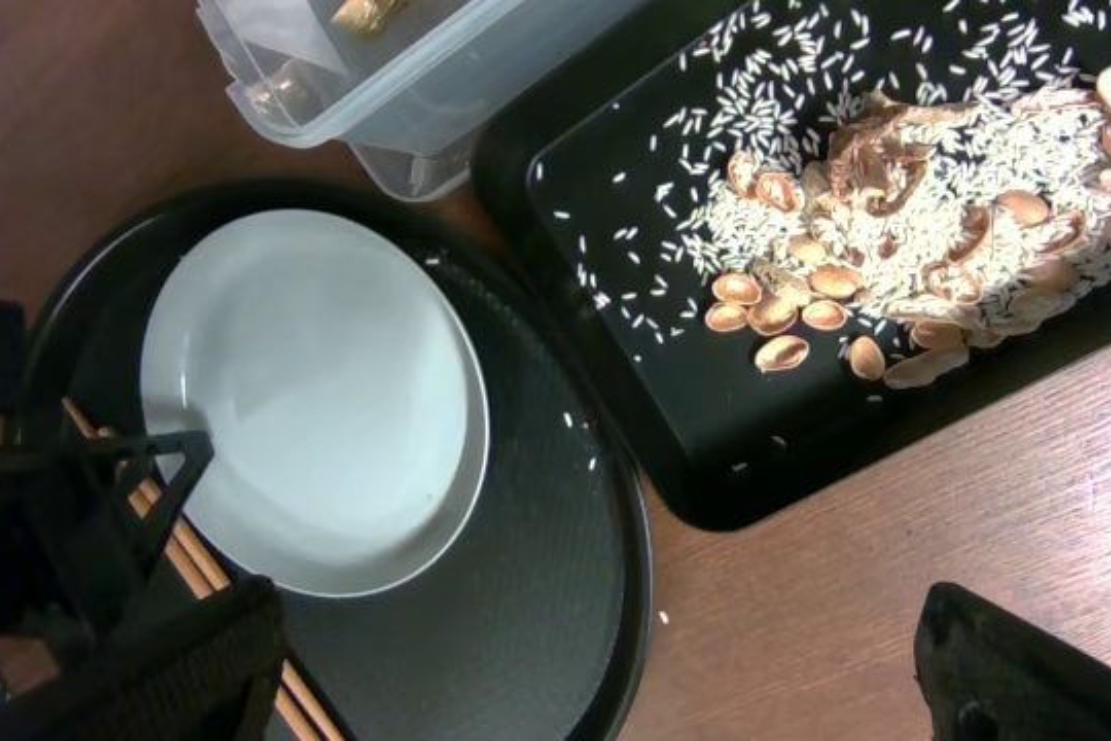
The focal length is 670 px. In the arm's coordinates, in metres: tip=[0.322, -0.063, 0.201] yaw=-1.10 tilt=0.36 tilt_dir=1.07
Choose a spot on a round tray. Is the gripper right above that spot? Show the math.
Round tray: at (486, 655)
Where the gripper would land: (697, 387)
Offset right in the image ≈ -0.103 m
Offset up in the image ≈ -0.142 m
Image right, in the arm's axes = (cos(yaw), sin(yaw)) = (cos(-1.10), sin(-1.10)) = (0.454, -0.891)
Image up, in the arm's axes = (-sin(yaw), cos(yaw)) = (0.891, 0.454)
Move = offset right × image right + offset up × image up = -0.103 × (0.454, -0.891) + (-0.142) × (0.891, 0.454) = (-0.173, 0.027) m
Goal = tip + move = (0.322, -0.063) + (-0.173, 0.027) = (0.149, -0.036) m
Length of the move = √((-0.173)² + 0.027²) = 0.175 m
Lined up (within 0.02 m)? 0.175 ≥ 0.02, so no
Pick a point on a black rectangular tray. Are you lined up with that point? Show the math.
Black rectangular tray: at (706, 414)
Where the gripper would land: (697, 387)
Offset right in the image ≈ 0.005 m
Offset up in the image ≈ -0.013 m
Image right, in the arm's axes = (cos(yaw), sin(yaw)) = (cos(-1.10), sin(-1.10)) = (0.454, -0.891)
Image up, in the arm's axes = (-sin(yaw), cos(yaw)) = (0.891, 0.454)
Move = offset right × image right + offset up × image up = 0.005 × (0.454, -0.891) + (-0.013) × (0.891, 0.454) = (-0.009, -0.010) m
Goal = tip + move = (0.322, -0.063) + (-0.009, -0.010) = (0.313, -0.073) m
Length of the move = √((-0.009)² + (-0.010)²) = 0.013 m
Lined up (within 0.02 m)? 0.013 < 0.02, so yes
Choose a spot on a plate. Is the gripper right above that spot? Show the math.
Plate: at (307, 353)
Where the gripper would land: (697, 387)
Offset right in the image ≈ -0.192 m
Offset up in the image ≈ 0.010 m
Image right, in the arm's axes = (cos(yaw), sin(yaw)) = (cos(-1.10), sin(-1.10)) = (0.454, -0.891)
Image up, in the arm's axes = (-sin(yaw), cos(yaw)) = (0.891, 0.454)
Move = offset right × image right + offset up × image up = -0.192 × (0.454, -0.891) + 0.010 × (0.891, 0.454) = (-0.078, 0.176) m
Goal = tip + move = (0.322, -0.063) + (-0.078, 0.176) = (0.244, 0.113) m
Length of the move = √((-0.078)² + 0.176²) = 0.193 m
Lined up (within 0.02 m)? 0.193 ≥ 0.02, so no
